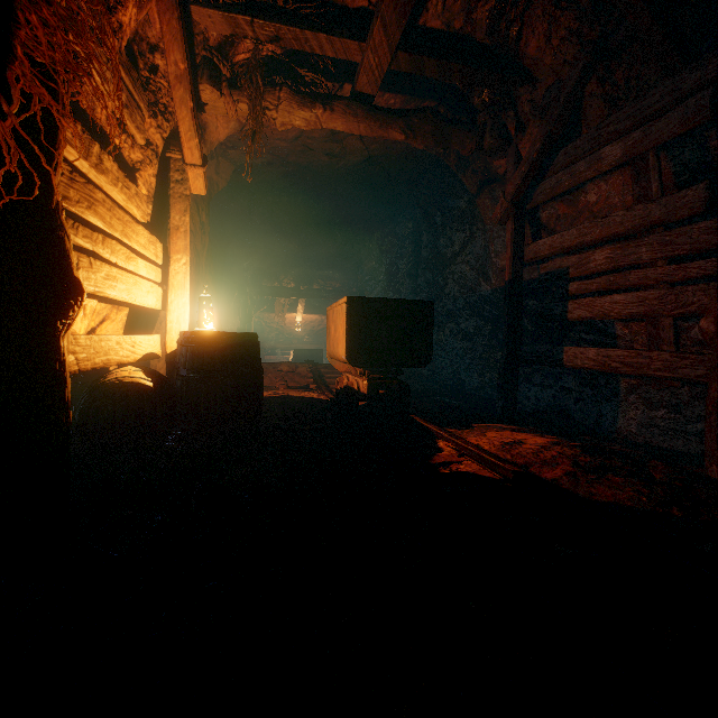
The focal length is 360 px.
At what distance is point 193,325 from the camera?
689 centimetres

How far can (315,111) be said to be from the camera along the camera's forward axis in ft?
14.0

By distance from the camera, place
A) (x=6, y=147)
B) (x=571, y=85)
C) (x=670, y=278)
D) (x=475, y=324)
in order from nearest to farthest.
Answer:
(x=6, y=147)
(x=670, y=278)
(x=571, y=85)
(x=475, y=324)

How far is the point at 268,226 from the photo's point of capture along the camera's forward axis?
10.4 metres

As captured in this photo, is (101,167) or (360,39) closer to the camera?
(101,167)

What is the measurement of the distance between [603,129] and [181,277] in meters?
4.70

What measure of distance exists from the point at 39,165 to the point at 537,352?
4747mm

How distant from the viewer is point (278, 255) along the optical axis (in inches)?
477

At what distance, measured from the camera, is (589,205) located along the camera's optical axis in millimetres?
4230

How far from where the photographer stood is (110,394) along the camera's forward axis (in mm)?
2650

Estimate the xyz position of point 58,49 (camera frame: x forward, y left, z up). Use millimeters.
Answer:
(1277, 1068, 1100)

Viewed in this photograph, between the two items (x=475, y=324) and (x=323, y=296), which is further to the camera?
(x=323, y=296)

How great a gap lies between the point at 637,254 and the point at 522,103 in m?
2.48

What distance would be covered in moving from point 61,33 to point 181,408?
2.34m

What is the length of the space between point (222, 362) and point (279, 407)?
2.13 metres

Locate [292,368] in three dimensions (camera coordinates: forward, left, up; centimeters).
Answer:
(771, 143, -20)

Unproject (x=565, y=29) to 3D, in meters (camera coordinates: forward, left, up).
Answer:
(3.49, -2.01, 3.20)

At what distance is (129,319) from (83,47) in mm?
3460

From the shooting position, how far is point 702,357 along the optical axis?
110 inches

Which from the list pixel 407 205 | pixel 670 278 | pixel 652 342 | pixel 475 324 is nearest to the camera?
pixel 670 278

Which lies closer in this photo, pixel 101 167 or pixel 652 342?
pixel 101 167

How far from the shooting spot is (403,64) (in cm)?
405

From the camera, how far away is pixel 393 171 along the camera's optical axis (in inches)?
292
